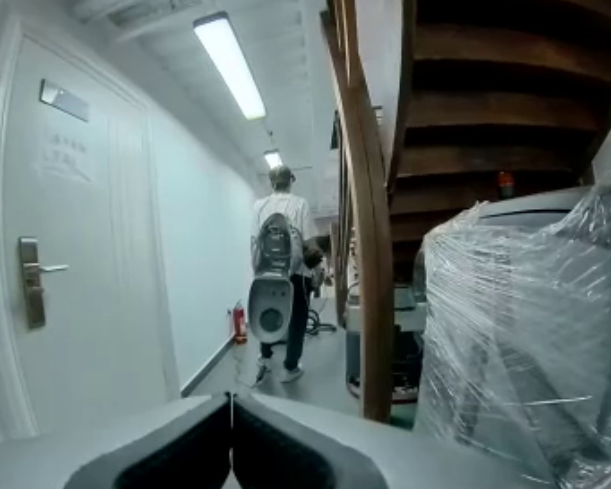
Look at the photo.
1. what is distance of point (289, 305) to the camera
[A] 3.2 ft
[B] 6.9 ft
B
2. distance from camera to point (380, 217)?
[A] 5.1 ft
[B] 9.1 ft
A
3. Check: point (185, 67) nearer than 13 ft to camera?
[A] Yes
[B] No
A
